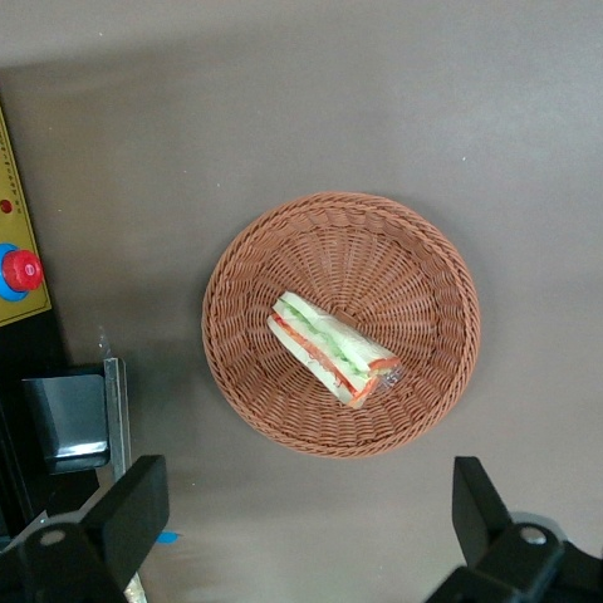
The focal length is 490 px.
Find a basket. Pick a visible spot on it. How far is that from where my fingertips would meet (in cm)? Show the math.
Where the fingertips would meet: at (314, 464), depth ≈ 16.3 cm
Basket: at (421, 264), depth ≈ 53.6 cm
Forward = object depth - fingertip depth = 53.6 - 16.3 = 37.3 cm
Right of the fingertips ≈ 9.0 cm
Down from the fingertips ≈ -10.0 cm
Straight-line distance = √(forward² + right² + down²) = √(37.3² + 9.0² + (-10.0)²) = 39.7 cm
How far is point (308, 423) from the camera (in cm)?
56.8
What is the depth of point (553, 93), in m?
0.503
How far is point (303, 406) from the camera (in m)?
0.578
